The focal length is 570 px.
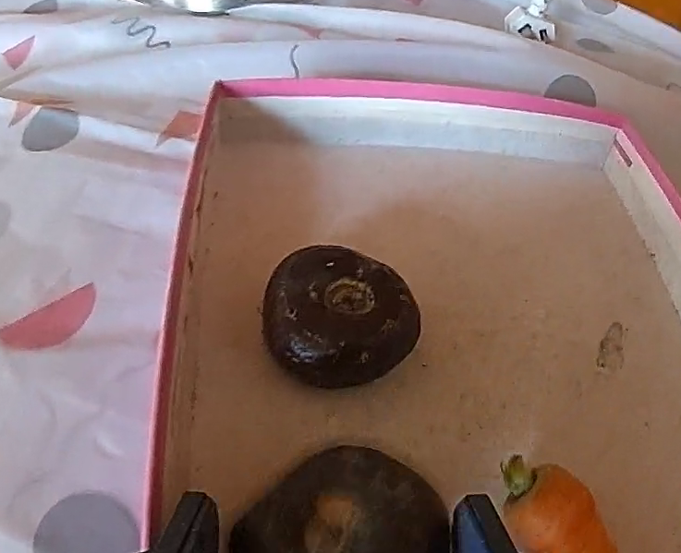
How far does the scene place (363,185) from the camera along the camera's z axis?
226mm

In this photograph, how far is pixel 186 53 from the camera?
0.279 meters

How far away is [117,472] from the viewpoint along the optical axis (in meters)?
0.142

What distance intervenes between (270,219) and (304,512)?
0.118m

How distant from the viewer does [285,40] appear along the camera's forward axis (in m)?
0.289

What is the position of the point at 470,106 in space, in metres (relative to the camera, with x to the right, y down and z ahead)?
(0.056, -0.075, 0.237)

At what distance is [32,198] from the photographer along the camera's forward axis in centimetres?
21.5

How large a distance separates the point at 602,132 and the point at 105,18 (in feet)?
0.977

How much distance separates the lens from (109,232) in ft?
0.669

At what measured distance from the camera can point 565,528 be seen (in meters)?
0.124

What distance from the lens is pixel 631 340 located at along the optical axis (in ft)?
0.617

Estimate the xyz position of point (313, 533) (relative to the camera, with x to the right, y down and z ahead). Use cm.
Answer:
(-0.6, 5.5, 11.2)

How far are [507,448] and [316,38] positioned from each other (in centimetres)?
22.8

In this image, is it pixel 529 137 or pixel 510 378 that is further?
pixel 529 137

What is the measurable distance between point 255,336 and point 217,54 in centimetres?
17.4

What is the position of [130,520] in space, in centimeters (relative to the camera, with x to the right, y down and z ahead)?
(-5.6, 6.3, 13.3)

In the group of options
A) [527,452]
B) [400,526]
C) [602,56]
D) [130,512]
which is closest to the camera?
[400,526]

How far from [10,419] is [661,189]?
0.257m

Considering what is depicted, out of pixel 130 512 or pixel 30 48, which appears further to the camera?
pixel 30 48

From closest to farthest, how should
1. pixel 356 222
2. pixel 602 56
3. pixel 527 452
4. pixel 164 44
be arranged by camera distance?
pixel 527 452 → pixel 356 222 → pixel 164 44 → pixel 602 56

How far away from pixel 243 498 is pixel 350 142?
15.8cm

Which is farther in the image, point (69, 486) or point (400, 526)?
point (69, 486)

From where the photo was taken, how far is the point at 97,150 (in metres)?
0.235
